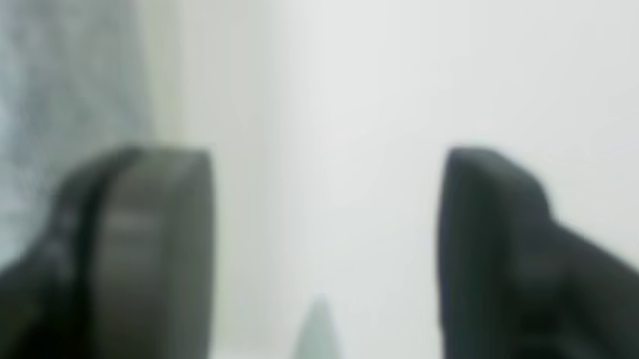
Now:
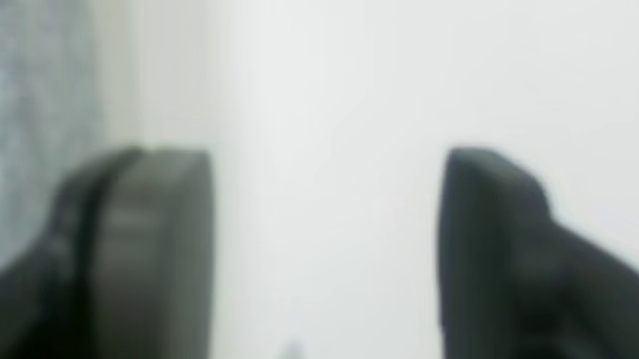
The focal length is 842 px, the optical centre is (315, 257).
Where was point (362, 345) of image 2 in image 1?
[395, 299]
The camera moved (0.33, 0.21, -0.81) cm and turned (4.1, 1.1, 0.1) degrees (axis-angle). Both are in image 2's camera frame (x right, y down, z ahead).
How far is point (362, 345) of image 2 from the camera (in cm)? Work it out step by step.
Match in image 1: (395, 299)
Lens distortion: small
Corrected for the turn = (395, 299) rotated by (-4.1, -1.1, -0.1) degrees = (379, 359)
Disparity in x = 379 - 362 = 17 px
Pixels from centre = 379 - 315 = 64 px
Depth = (focal length * move right - pixels from centre * move ahead) / disparity = (842 * 0.33 - 64 * (-0.81)) / 17 = (277.86 - (-51.84)) / 17 = 329.7 / 17 = 19.4 cm
